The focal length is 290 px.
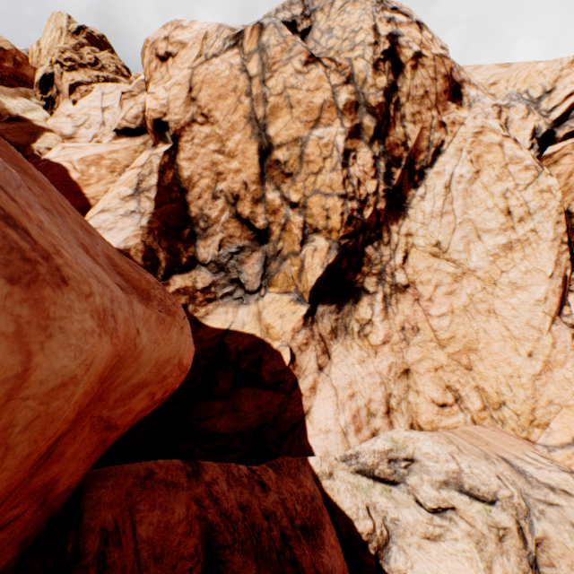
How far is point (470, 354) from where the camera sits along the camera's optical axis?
47.1 feet

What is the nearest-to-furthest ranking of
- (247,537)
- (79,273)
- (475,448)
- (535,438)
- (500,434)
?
(79,273) → (247,537) → (475,448) → (500,434) → (535,438)

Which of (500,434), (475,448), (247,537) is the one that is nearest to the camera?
(247,537)

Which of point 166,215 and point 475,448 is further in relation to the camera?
point 166,215

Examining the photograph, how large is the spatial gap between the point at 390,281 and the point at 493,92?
16810 millimetres

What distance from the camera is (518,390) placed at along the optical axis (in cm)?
1366

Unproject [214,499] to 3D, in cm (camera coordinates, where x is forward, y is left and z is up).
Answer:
(687, 173, -508)

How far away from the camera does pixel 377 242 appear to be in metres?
15.0

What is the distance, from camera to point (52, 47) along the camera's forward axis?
1764 inches

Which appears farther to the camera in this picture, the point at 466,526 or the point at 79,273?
the point at 466,526

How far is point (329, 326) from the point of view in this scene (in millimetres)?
15242

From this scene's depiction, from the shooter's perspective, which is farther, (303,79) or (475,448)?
(303,79)

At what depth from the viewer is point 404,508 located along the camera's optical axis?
966cm

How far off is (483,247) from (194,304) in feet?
54.2

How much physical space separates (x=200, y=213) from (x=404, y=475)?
15916mm

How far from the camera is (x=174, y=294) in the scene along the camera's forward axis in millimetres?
15102

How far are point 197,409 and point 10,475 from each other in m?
10.6

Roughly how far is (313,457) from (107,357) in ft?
29.1

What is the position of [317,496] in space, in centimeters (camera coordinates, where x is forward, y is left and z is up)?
(823, -86, -600)

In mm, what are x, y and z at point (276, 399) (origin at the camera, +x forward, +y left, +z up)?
(11922, 428, -4676)

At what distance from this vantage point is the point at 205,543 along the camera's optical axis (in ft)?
19.7

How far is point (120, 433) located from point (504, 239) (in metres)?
19.8

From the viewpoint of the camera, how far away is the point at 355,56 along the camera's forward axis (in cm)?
1462
